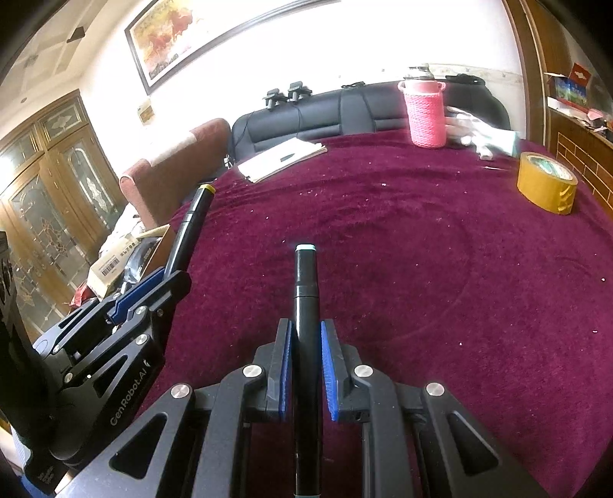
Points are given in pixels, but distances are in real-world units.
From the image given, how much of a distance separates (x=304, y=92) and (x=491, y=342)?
1680mm

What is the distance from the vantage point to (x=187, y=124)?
1.729 meters

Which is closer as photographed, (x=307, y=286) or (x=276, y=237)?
(x=307, y=286)

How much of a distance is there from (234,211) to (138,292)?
29.4 cm

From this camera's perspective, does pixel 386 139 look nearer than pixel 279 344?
No

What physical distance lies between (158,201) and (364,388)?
58.86 inches

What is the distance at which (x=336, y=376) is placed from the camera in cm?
7.6

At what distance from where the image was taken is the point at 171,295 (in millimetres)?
133

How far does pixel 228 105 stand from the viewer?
5.035ft

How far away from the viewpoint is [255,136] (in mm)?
1426

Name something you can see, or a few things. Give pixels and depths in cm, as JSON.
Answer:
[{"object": "maroon cloth", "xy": [421, 249], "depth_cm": 21.6}, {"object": "yellow-capped marker", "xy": [188, 229], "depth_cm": 16.3}]

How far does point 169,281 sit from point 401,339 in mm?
170

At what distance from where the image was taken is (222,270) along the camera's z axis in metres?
0.287

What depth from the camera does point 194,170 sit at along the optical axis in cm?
140.4

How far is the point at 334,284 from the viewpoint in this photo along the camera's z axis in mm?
218

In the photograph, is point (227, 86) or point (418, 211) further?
point (227, 86)

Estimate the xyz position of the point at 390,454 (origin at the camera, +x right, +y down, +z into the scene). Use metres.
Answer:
(0.022, 0.048, 0.041)

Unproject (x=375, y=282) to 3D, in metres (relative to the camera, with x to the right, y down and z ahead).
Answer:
(0.065, 0.017, 0.205)
